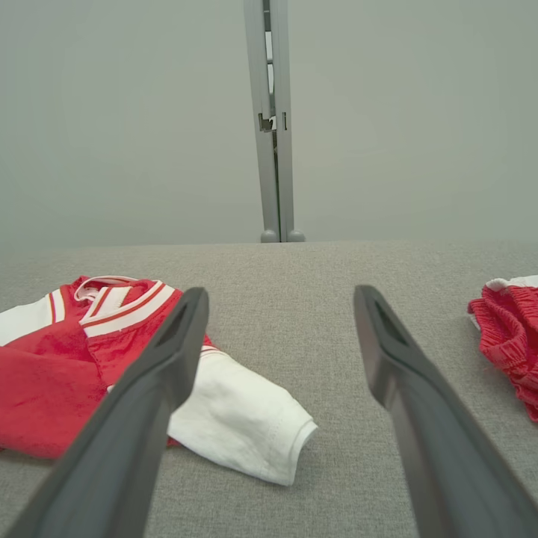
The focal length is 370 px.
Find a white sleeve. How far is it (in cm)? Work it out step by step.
Position in the image: (242, 424)
Opposite edges: (224, 465), (266, 379)
Span in the image = √((266 - 224)² + (465 - 379)²) = 96 px
Actual span ≈ 6.0 cm
Distance from the camera = focal length × actual span / span in the image = 370 × 6.0 / 96 = 23.1 cm
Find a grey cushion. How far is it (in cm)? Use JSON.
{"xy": [279, 286], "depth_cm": 41.1}
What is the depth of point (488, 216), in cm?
79.9
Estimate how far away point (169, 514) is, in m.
0.217
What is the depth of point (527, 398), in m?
0.246
